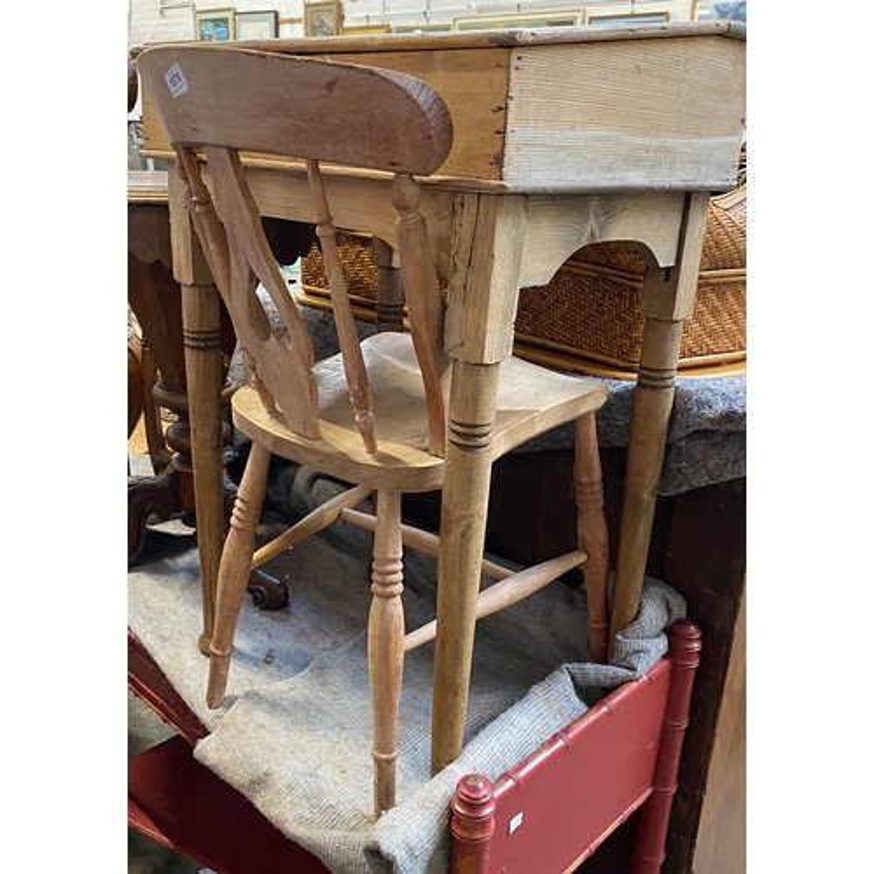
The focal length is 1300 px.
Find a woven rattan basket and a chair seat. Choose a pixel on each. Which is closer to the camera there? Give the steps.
Woven rattan basket: at (602, 301), depth ≈ 179.1 cm
Chair seat: at (409, 416), depth ≈ 159.5 cm
Comparison: 159.5 < 179.1
Closer: chair seat
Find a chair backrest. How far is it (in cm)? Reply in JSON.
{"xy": [312, 133], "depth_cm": 127.6}
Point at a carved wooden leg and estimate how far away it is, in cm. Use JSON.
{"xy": [656, 404], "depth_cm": 166.9}
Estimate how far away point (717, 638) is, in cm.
181.3
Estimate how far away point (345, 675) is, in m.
1.82
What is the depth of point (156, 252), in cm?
196.1
